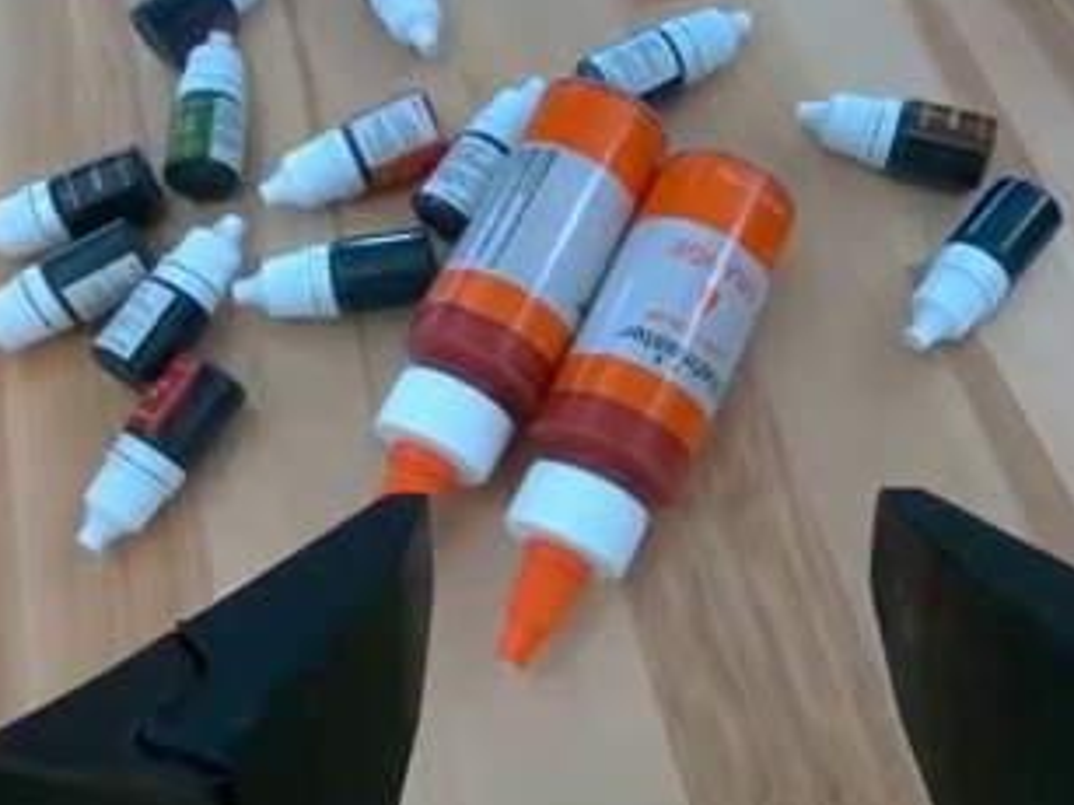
> Sweeping the orange food coloring bottle seen at 638,390 closer to the white cap seen at 446,414: fingers go on which side of the orange food coloring bottle seen at 638,390, left or right, in the camera view?
right
> If the image were flipped horizontally, which would be further left, the white cap seen at 446,414 or the orange food coloring bottle seen at 638,390?
the orange food coloring bottle
